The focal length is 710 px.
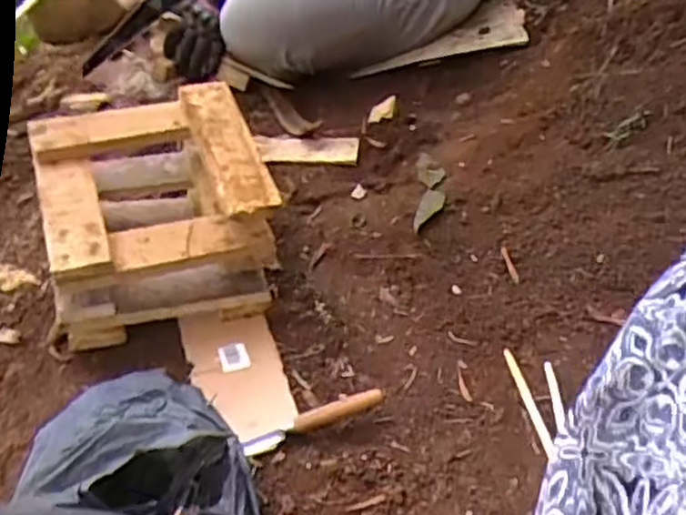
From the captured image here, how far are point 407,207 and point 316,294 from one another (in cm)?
22.7

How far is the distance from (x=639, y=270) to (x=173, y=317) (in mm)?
563

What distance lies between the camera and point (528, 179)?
1031 mm

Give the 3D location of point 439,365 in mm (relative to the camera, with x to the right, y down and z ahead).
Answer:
(112, 124, 822)

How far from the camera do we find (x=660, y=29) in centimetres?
105.8

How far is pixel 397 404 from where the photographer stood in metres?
0.78

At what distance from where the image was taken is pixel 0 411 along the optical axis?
2.678 feet

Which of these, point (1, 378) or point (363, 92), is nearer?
point (1, 378)

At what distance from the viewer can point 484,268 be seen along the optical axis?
0.94m

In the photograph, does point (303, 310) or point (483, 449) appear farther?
point (303, 310)

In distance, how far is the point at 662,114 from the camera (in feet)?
3.20

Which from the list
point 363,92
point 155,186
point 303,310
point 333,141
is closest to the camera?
point 303,310

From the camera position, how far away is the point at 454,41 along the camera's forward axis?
4.953 feet

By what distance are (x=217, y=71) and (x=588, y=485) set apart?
1429mm

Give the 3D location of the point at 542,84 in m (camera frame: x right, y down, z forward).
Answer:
(0.336, -0.291, 1.199)

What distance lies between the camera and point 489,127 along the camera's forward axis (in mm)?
1180

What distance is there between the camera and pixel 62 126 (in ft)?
2.98

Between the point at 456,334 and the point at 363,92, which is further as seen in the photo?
the point at 363,92

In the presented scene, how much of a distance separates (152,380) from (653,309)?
662 millimetres

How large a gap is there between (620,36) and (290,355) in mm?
730

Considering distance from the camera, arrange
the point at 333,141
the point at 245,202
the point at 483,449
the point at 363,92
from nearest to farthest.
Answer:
the point at 483,449, the point at 245,202, the point at 333,141, the point at 363,92

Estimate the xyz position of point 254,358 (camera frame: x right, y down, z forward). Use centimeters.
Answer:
(-10.6, 12.0, 85.2)

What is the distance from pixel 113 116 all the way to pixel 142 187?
12.5 centimetres
